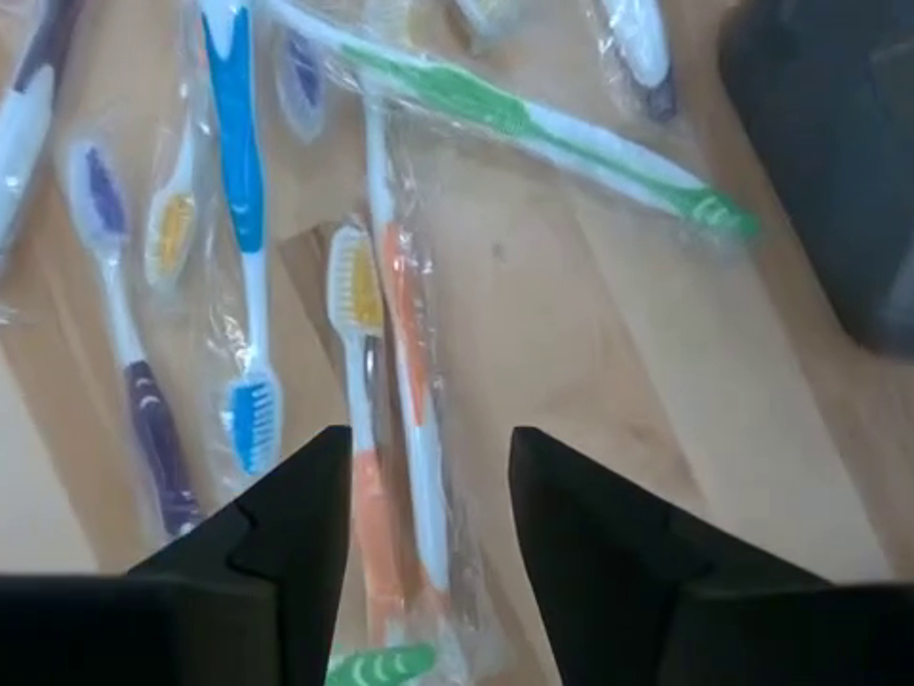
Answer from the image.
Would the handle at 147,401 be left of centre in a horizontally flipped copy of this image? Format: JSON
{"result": "no"}
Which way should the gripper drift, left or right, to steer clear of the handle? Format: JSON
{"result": "right"}
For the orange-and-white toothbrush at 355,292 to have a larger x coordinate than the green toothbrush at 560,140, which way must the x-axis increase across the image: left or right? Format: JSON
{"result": "left"}
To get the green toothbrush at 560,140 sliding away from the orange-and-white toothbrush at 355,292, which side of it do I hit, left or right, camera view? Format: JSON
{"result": "left"}
